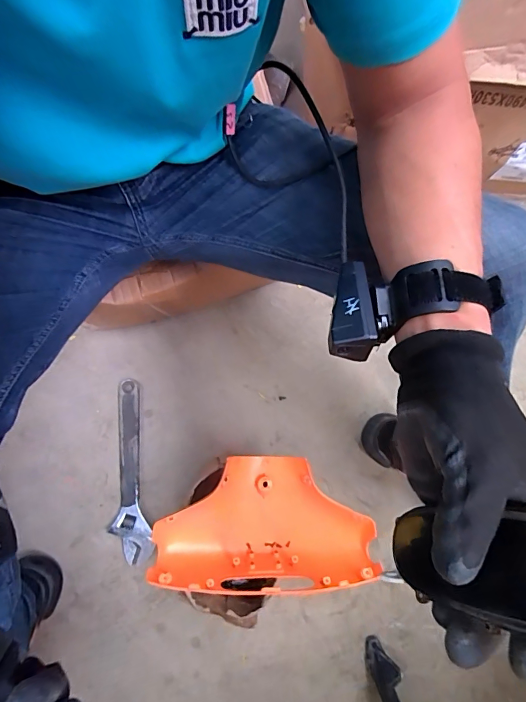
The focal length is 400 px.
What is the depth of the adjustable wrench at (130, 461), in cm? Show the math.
Edge pixels: (120, 383), (137, 566)
Actual size parallel to the image plane ≈ 31.5 cm
Apparent size = sqrt((137 - 120)^2 + (566 - 383)^2) = 184 px
Depth = focal length * actual size / apparent size = 400 * 31.5 / 184 = 68.5 cm
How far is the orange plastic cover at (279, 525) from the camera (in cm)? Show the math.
Edge pixels: (153, 525), (375, 525)
Actual size parallel to the image plane ≈ 31.1 cm
Apparent size = 375 - 153 = 222 px
Depth = focal length * actual size / apparent size = 400 * 31.1 / 222 = 56.0 cm
